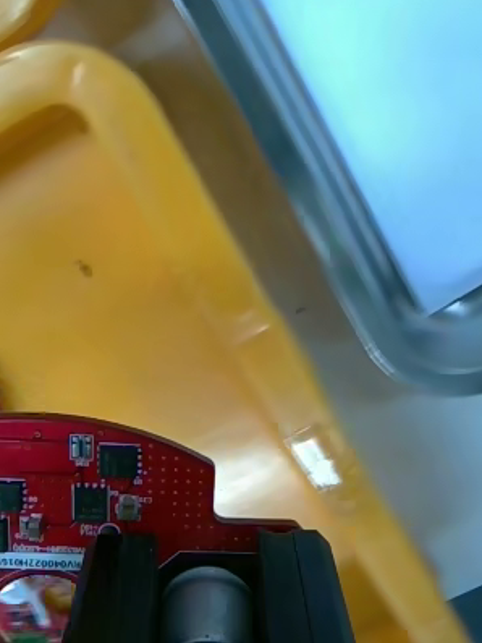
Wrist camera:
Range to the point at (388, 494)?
approx. 0.282 m
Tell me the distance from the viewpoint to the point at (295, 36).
approx. 0.197 m
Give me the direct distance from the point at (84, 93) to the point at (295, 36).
approx. 0.087 m
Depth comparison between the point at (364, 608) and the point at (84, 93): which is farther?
the point at (364, 608)
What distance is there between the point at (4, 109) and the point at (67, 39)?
approx. 0.068 m
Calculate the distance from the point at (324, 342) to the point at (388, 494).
approx. 0.079 m
